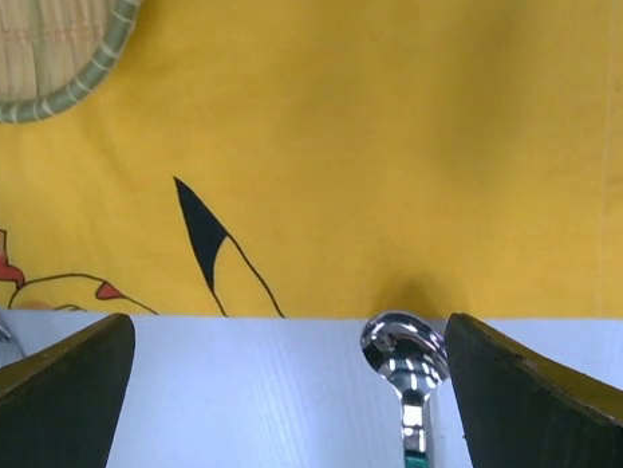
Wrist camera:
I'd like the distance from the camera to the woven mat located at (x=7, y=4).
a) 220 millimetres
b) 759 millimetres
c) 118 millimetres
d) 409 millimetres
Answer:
a
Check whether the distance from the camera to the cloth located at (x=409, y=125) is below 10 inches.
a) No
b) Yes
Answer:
b
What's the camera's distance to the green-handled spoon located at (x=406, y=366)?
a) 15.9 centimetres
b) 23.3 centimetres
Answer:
b
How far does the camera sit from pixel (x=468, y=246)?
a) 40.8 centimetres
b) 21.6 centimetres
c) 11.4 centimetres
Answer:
b
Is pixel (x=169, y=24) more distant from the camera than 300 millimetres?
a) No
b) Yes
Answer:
a
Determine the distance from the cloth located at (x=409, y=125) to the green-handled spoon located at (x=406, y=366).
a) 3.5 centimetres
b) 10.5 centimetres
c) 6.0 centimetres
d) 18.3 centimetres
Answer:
b
